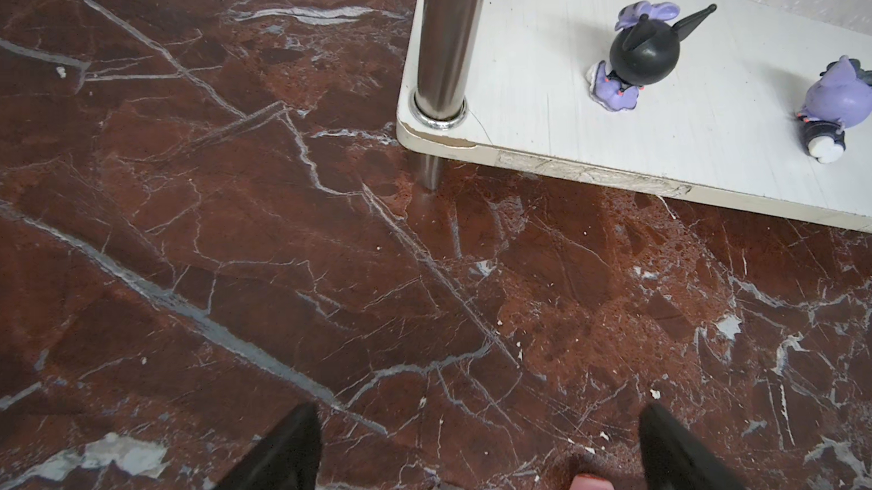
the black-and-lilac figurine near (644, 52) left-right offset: right 8.3 centimeters
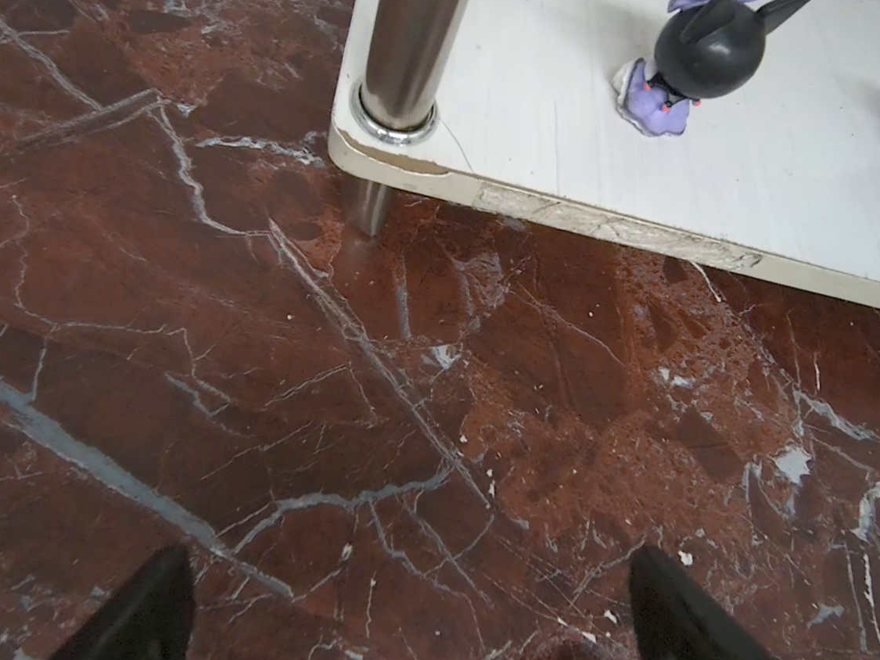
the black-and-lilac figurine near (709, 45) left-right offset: right 10.0 centimeters
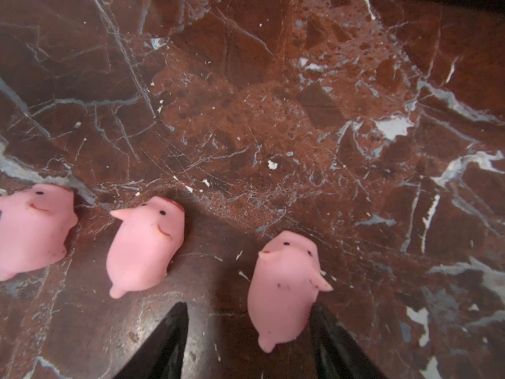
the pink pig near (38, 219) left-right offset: left 11.0 centimeters
